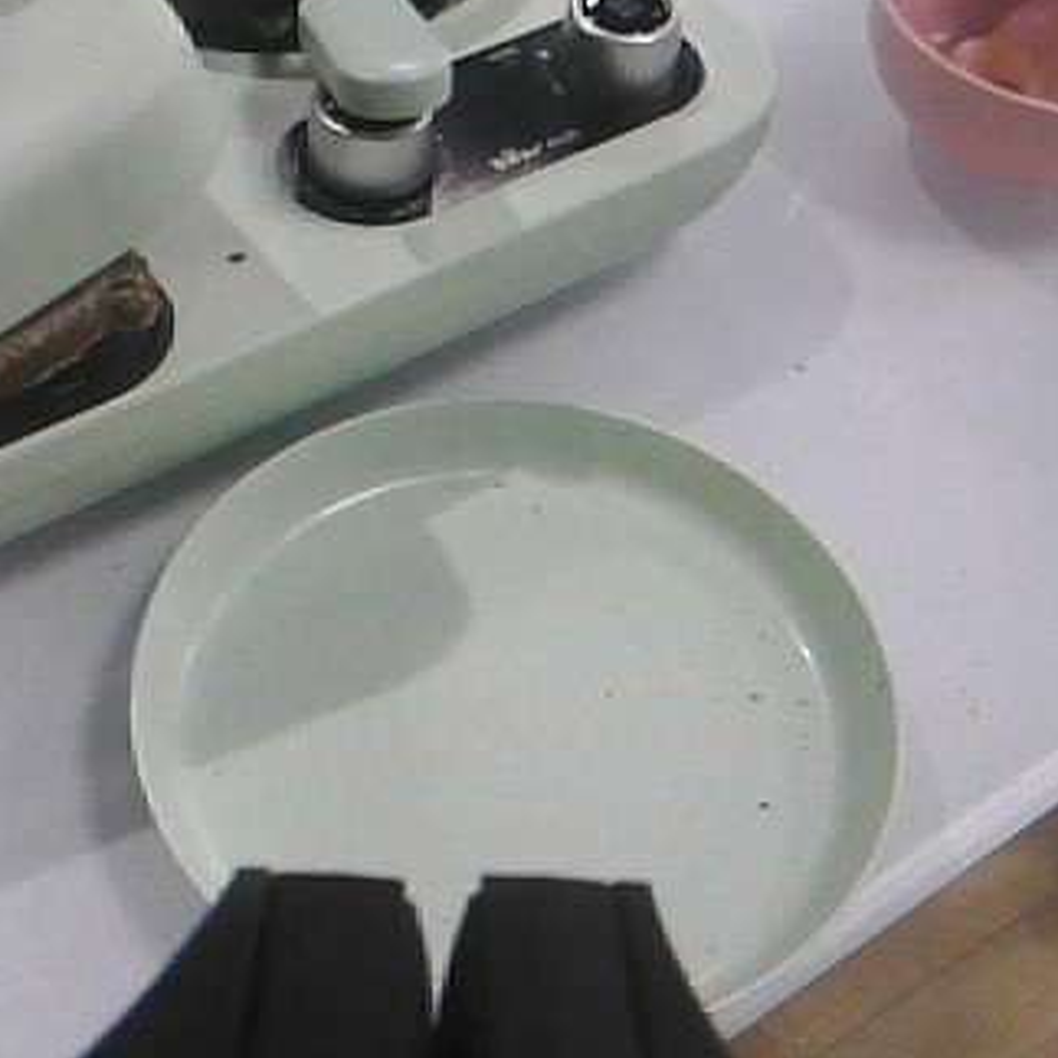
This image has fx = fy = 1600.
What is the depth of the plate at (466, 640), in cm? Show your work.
Actual span: about 18.4 cm
Edge pixels: (150, 613), (896, 755)
Span in pixels = sqrt((896 - 150)^2 + (755 - 613)^2) = 759 px
Distance = focal length * actual span / span in pixels = 1600 * 18.4 / 759 = 38.8 cm
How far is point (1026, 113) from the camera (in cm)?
46.0
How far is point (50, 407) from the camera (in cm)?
37.5
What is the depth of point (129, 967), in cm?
35.9
